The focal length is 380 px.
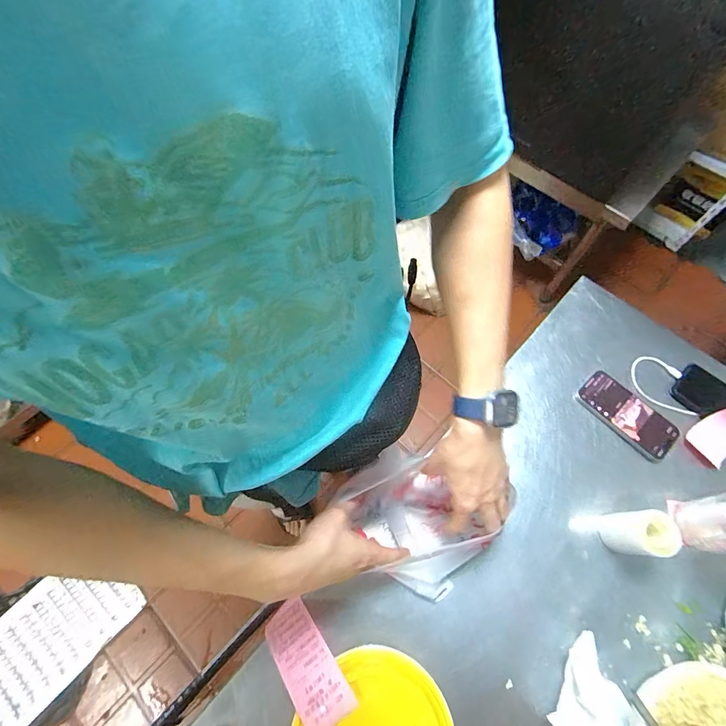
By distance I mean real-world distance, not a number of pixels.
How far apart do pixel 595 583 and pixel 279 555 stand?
0.436 meters

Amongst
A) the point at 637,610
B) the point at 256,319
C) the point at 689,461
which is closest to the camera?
the point at 256,319

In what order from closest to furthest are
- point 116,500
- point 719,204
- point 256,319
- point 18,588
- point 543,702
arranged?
point 256,319 < point 116,500 < point 543,702 < point 18,588 < point 719,204

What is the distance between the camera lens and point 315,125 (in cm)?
17.9

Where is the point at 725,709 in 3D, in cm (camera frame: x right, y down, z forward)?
(39.4, 37.7, 41.8)

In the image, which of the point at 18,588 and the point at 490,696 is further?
the point at 18,588

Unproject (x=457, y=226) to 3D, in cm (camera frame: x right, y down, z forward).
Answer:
(8.9, -12.8, 36.1)

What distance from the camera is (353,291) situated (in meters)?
0.305

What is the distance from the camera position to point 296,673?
0.423 meters

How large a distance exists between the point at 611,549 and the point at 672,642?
114 mm

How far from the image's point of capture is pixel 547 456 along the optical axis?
1.889ft

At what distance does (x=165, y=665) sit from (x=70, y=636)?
298 mm

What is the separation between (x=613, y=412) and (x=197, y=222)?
64.2cm

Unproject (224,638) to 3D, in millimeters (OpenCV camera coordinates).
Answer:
(-410, 819, 1142)

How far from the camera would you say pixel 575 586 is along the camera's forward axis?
0.511 metres

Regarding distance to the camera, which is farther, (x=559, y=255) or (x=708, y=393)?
(x=559, y=255)

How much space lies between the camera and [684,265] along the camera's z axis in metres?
1.805

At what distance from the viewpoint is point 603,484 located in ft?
1.865

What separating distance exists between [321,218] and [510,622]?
0.544 metres

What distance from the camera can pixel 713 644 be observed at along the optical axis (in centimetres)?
48.1

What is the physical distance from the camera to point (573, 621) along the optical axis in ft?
1.611

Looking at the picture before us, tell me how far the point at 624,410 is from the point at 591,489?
0.140 metres

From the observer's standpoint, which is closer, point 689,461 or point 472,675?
point 472,675
